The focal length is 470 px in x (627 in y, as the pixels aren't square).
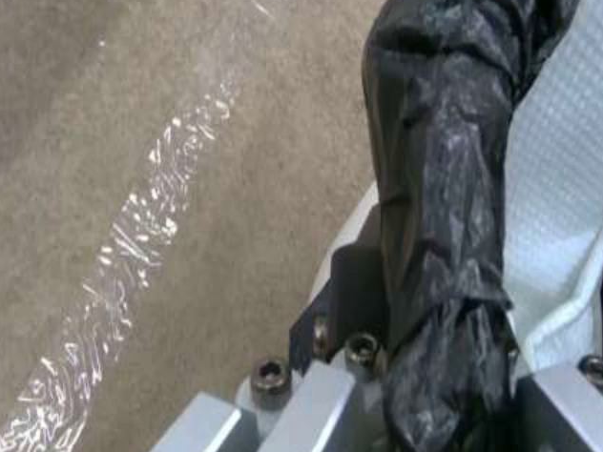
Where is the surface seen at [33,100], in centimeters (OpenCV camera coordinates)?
(-23.0, -8.1, 43.4)

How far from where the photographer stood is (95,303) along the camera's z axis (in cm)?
38.5

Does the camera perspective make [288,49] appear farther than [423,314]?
Yes

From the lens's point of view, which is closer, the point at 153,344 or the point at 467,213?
the point at 467,213

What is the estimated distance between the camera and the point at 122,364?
37.3 cm

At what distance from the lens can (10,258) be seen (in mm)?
386

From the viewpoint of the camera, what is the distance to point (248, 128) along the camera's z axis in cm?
46.6

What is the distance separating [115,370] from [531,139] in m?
0.325

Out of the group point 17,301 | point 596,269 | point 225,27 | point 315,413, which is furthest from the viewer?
point 225,27

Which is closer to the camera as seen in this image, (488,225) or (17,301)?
(488,225)

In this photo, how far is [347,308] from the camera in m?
0.113

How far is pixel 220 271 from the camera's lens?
1.351 ft

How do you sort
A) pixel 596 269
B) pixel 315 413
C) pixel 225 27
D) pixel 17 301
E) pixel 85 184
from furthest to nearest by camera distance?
1. pixel 225 27
2. pixel 85 184
3. pixel 17 301
4. pixel 596 269
5. pixel 315 413

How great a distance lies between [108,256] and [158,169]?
0.238 feet

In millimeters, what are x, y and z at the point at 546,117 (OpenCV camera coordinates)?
(85, -28, 153)

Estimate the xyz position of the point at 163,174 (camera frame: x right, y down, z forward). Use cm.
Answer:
(-12.1, -3.5, 43.3)

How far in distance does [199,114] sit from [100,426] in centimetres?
22.2

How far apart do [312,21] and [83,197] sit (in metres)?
0.275

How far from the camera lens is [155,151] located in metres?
0.439

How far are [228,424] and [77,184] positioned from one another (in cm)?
37.7

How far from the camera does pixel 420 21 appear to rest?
10.5cm

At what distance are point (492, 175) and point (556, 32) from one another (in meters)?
0.041

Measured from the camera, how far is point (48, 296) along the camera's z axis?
1.250ft
